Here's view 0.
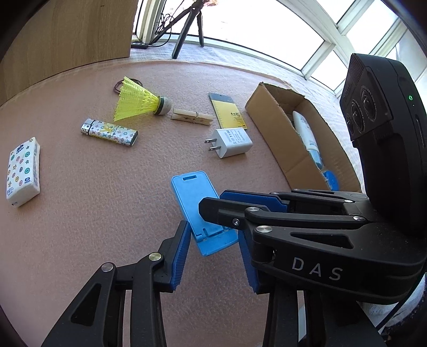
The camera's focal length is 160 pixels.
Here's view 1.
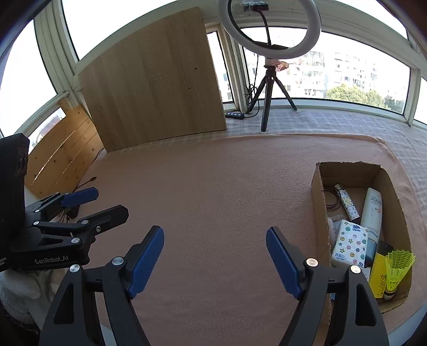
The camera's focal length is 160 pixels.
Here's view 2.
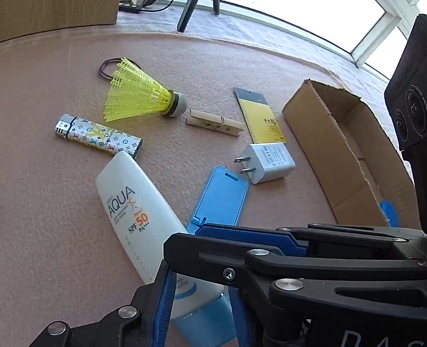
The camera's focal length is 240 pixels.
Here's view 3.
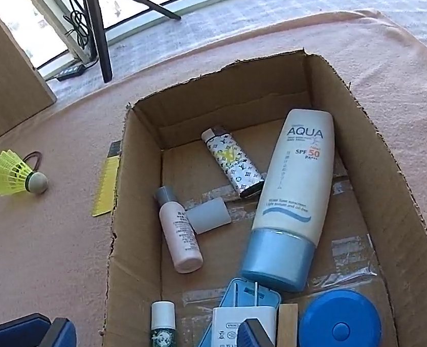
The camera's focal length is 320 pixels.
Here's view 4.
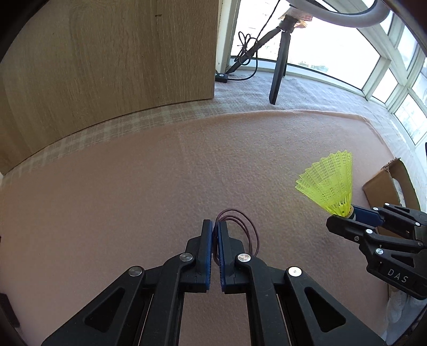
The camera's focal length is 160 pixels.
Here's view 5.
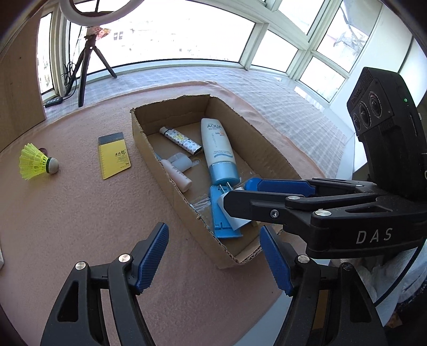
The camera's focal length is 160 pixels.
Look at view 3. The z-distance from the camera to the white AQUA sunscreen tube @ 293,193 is 0.200 m.
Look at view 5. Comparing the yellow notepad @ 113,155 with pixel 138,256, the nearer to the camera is pixel 138,256.
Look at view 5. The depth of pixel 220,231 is 0.204 m.
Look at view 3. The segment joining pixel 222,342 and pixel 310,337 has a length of 0.050 m.
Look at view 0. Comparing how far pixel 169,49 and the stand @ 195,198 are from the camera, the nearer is the stand @ 195,198.
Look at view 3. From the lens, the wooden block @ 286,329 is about 0.160 m away.
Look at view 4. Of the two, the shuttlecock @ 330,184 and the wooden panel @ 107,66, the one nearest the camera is the shuttlecock.
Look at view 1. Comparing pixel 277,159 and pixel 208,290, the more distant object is pixel 277,159.
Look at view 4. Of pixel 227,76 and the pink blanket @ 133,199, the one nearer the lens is the pink blanket @ 133,199.
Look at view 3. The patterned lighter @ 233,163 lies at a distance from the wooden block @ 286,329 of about 0.135 m.
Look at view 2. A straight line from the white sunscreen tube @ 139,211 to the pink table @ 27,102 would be 0.190 m long.
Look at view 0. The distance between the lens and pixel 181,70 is 0.291 m.
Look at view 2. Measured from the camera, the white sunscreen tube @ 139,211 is 0.137 m away.
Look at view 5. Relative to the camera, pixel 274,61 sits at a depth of 0.948 m.
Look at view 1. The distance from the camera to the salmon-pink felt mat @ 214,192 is 0.345 m.
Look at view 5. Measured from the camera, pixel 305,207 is 0.071 m away.
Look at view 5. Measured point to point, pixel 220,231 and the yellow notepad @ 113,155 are 0.206 m apart.
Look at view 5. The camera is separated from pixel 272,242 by 0.091 m.
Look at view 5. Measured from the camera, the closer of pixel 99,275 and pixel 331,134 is pixel 99,275.
